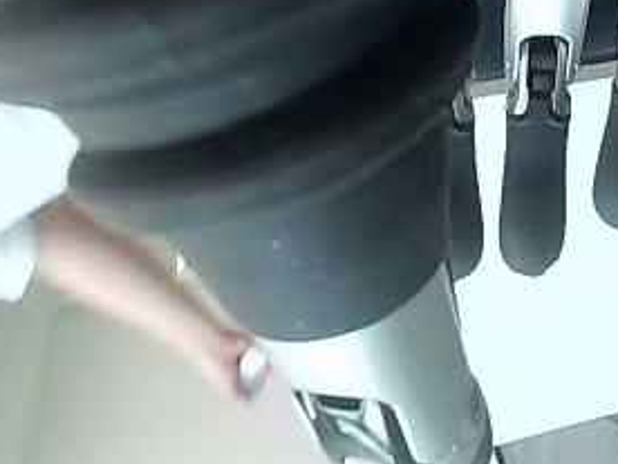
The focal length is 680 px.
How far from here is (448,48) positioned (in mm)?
62

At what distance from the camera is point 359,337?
0.247 feet

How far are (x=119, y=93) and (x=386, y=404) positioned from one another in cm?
4.8

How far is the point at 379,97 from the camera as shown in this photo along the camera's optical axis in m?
0.060

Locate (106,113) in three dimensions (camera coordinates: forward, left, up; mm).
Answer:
(59, 17, 10)

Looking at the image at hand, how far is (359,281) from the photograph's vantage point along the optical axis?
70mm

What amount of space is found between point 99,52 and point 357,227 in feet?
0.089

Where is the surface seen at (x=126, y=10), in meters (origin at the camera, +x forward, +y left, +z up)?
(0.052, 0.013, 0.016)

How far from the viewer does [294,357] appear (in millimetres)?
79

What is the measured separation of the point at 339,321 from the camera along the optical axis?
0.240 feet

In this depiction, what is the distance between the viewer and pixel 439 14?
6.2cm

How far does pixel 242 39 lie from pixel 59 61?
0.048 feet

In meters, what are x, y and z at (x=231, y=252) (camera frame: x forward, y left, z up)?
(0.067, 0.007, -0.002)

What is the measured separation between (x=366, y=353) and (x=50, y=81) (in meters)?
0.042

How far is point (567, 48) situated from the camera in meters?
0.137

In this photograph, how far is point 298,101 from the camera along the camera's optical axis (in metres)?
0.058
